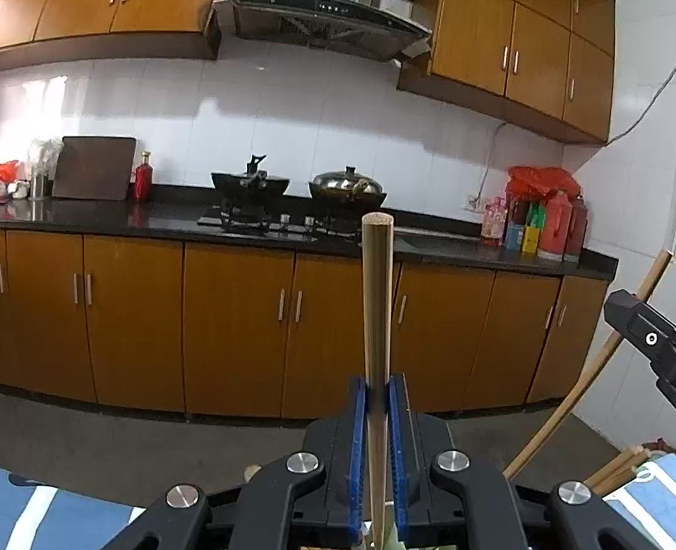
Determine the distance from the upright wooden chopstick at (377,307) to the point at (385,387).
The real-world distance between the upright wooden chopstick at (377,307) and the point at (385,387) is approximately 3 cm.
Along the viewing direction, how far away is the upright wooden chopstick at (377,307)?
The distance from the camera to the upright wooden chopstick at (377,307) comes out to 10 cm.
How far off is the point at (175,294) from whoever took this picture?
The point at (175,294) is at a depth of 124 cm.
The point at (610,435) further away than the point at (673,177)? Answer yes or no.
yes
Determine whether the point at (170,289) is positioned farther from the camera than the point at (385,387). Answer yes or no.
yes
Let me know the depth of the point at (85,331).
The camera sees the point at (85,331) at a depth of 120 cm.
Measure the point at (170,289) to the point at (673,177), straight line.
The distance separating the point at (170,289) and the point at (673,177) is roughly 216 cm.
